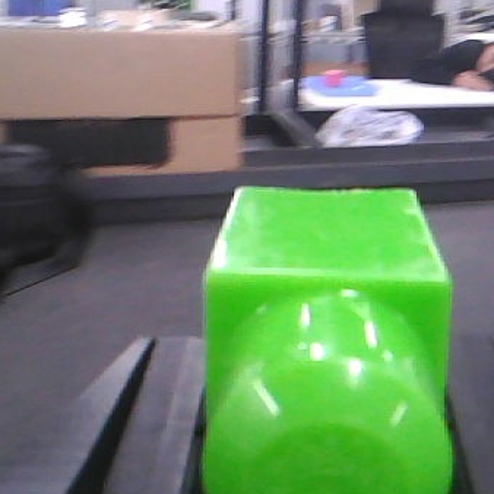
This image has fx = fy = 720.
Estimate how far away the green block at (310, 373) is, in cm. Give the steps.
Actual size ≈ 3.1 cm
Opposite edges: (205, 373), (447, 373)
Apparent size = 447 − 205 = 242 px
Depth = focal length × actual size ÷ apparent size = 720 × 3.1 ÷ 242 = 9.2 cm
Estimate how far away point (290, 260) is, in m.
0.095
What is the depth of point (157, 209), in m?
1.030
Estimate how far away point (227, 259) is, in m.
0.096
